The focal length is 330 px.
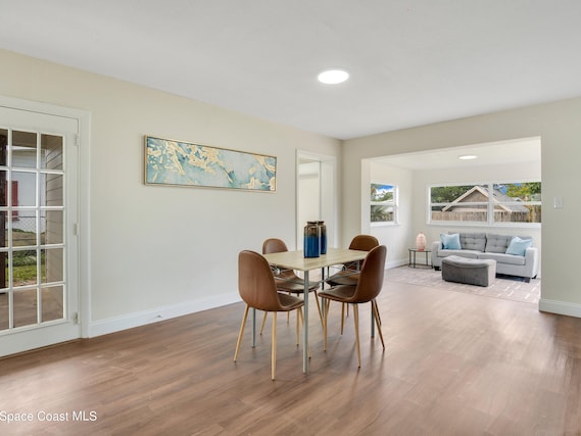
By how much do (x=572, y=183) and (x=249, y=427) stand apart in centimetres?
403

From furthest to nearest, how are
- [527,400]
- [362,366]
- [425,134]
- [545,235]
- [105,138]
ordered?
1. [425,134]
2. [545,235]
3. [105,138]
4. [362,366]
5. [527,400]

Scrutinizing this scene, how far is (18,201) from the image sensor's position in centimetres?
253

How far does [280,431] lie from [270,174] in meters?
3.18

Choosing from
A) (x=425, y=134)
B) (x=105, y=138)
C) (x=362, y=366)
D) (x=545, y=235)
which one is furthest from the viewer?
(x=425, y=134)

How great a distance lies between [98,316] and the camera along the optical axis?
2.94m

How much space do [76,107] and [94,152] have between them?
0.39 m

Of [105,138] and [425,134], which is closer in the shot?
[105,138]

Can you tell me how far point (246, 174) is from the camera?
4.09m

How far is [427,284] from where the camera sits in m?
5.34

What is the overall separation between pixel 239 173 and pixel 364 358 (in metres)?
2.52

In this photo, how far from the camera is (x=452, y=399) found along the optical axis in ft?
6.52

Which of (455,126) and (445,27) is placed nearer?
(445,27)

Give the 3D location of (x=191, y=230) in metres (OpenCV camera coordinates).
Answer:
(-1.10, 0.14, 3.59)

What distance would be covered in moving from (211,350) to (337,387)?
1.09 meters

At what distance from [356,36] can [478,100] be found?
204cm

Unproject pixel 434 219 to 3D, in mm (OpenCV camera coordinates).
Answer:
(3349, 23, 7652)

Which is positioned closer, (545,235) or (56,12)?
(56,12)

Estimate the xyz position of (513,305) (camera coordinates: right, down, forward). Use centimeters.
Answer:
(272, 107, 403)

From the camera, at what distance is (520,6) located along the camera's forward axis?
1.94 m

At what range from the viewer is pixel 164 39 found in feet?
7.52

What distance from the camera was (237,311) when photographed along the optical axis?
3.67 metres

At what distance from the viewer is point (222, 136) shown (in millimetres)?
3845
